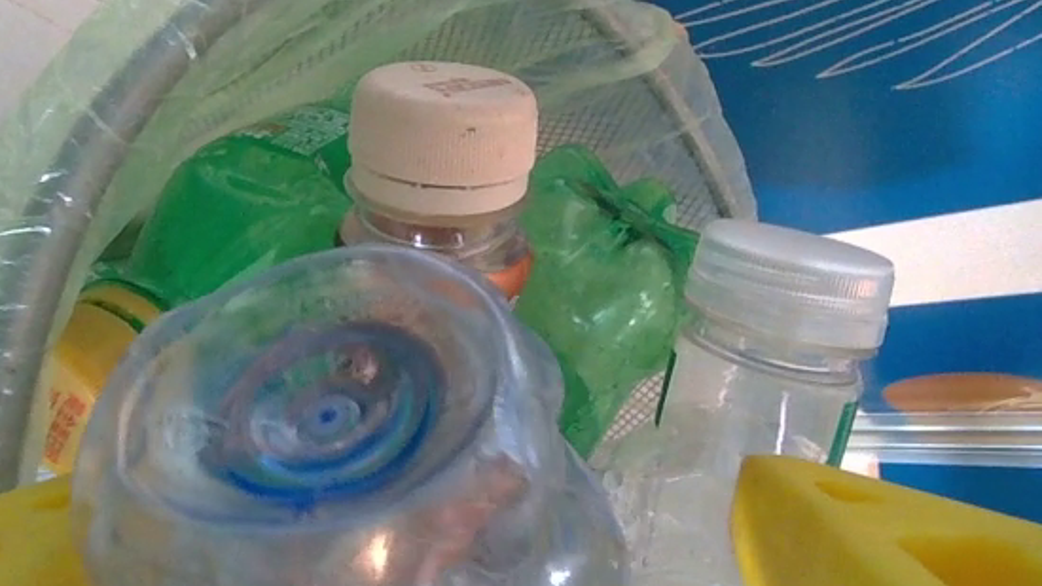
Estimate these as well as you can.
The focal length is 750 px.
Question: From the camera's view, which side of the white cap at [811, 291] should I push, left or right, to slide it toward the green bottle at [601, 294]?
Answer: right

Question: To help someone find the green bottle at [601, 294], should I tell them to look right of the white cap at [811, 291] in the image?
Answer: no

